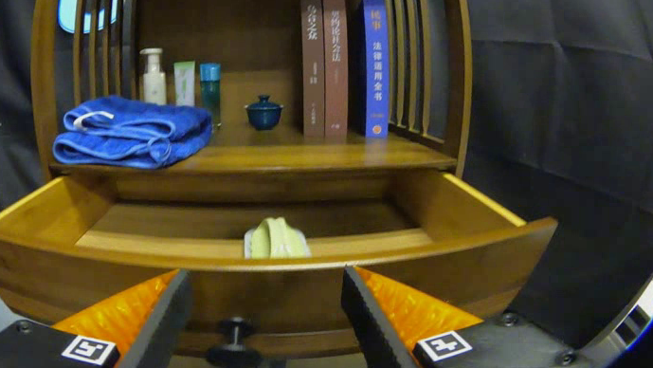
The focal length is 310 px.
Which of the blue book at (374, 67) and the folded blue towel at (132, 132) is the camera farther from?
the blue book
What's the camera's distance to the small dark blue lidded cup at (264, 112)?
21.2 inches
Of the white pump bottle at (153, 77) and the drawer at (261, 272), which is a longer way from the camera?
the white pump bottle
The wooden cabinet at (251, 52) and the spot at pixel (371, 281): which of them is farther from the lens?
the wooden cabinet at (251, 52)
I need to know: is the spot at pixel (188, 112) over 34 inches from the camera? Reply YES or NO.
NO
What is the depth value of the teal bottle at (211, 89)?
20.2 inches
Please report the distance between the lens and the spot at pixel (224, 48).
22.9 inches
depth of the spot at pixel (378, 297)
4.8 inches
